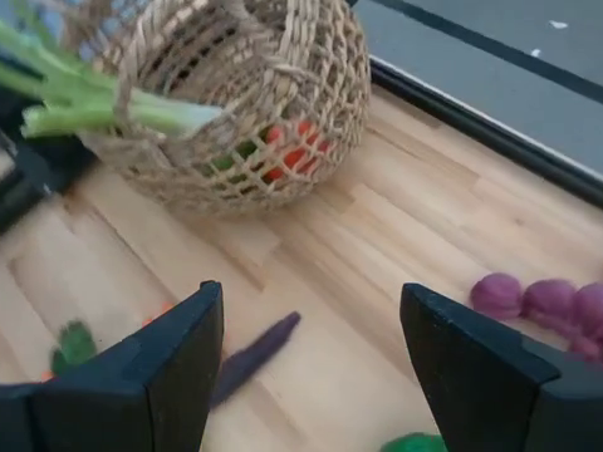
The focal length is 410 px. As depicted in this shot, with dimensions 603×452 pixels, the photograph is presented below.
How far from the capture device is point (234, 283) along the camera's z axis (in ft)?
1.555

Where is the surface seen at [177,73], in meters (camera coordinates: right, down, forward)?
(-0.177, -0.217, 0.569)

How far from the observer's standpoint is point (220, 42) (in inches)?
23.33

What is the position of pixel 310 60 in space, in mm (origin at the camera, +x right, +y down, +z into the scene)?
(8, -144, 356)

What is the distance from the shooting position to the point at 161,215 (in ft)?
1.727

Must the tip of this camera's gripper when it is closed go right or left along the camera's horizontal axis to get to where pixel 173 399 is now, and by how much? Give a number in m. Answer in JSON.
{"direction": "left", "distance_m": 0.026}

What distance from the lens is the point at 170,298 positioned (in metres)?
0.476

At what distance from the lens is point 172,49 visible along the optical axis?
0.547 m

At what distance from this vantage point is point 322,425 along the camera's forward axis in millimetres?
400

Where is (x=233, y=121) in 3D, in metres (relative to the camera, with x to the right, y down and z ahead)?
(-0.055, -0.083, 0.322)

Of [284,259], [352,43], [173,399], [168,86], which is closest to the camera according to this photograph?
[173,399]

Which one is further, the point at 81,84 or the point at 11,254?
the point at 11,254

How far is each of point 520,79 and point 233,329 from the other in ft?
5.339

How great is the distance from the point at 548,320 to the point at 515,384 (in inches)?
14.67

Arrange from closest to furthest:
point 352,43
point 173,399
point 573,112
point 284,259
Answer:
point 173,399 → point 352,43 → point 284,259 → point 573,112

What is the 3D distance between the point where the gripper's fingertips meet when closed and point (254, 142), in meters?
0.255

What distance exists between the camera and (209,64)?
23.29 inches

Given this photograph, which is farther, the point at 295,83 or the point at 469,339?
the point at 295,83

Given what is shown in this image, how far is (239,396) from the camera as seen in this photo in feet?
1.379

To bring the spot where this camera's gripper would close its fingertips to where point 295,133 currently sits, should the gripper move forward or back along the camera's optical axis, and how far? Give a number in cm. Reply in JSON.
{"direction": "forward", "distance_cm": 24.5}

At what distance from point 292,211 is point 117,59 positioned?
0.919 feet

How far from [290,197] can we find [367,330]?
0.163 meters

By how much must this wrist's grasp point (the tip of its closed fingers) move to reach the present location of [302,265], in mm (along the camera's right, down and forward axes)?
(-5, 27, 364)

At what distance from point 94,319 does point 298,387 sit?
25.8 cm

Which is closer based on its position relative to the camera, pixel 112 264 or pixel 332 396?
pixel 332 396

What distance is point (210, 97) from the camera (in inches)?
23.32

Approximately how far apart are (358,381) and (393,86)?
0.383 meters
